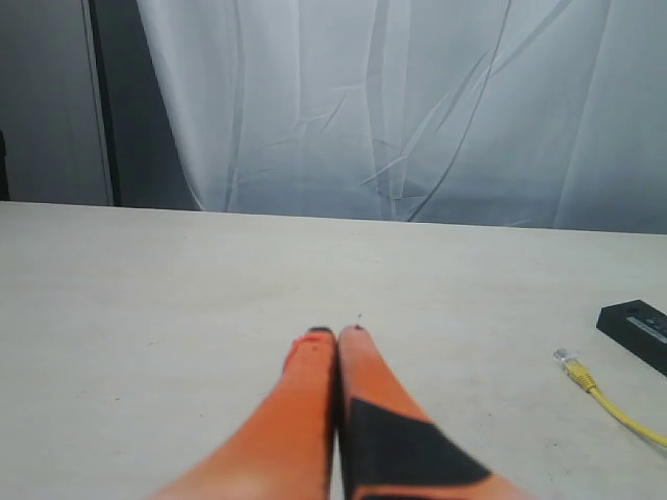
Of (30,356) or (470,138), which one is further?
(470,138)

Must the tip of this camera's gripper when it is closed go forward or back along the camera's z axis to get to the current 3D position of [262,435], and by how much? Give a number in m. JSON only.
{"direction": "back", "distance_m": 0.046}

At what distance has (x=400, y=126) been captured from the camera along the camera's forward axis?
745mm

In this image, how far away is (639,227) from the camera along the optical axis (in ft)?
2.721

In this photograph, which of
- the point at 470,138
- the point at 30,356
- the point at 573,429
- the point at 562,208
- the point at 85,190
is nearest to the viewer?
the point at 573,429

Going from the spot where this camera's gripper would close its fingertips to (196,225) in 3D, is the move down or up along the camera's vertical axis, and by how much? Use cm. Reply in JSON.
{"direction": "up", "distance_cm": 3.4}

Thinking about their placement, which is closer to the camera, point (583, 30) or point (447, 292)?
point (447, 292)

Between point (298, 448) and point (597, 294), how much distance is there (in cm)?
58.6

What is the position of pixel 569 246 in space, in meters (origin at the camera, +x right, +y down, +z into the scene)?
(0.314, 0.025, 0.683)

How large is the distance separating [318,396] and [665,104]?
84.1 cm

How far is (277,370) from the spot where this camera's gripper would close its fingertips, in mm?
319

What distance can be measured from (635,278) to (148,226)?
59.5cm

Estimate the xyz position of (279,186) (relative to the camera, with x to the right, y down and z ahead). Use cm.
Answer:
(-7.9, -6.1, 77.6)

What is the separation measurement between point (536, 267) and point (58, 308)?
0.520 meters

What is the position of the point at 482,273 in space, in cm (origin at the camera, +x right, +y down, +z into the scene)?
(17.4, 5.4, 59.6)

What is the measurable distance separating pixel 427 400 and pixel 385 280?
18.0 cm

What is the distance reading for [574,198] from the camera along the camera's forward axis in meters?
0.802

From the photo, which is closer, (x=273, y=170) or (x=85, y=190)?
(x=273, y=170)

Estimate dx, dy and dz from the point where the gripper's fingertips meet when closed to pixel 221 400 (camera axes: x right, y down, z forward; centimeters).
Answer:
(-8.5, 9.9, 27.0)

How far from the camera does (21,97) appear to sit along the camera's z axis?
97.5 centimetres

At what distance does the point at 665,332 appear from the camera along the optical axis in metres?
0.463

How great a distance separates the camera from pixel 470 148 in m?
0.761

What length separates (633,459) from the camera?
36.4 cm

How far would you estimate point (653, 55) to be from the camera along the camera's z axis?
712mm

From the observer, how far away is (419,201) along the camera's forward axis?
0.799 m

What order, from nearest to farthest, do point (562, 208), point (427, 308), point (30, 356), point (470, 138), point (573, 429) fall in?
point (573, 429) < point (30, 356) < point (427, 308) < point (470, 138) < point (562, 208)

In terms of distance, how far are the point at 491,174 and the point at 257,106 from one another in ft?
1.188
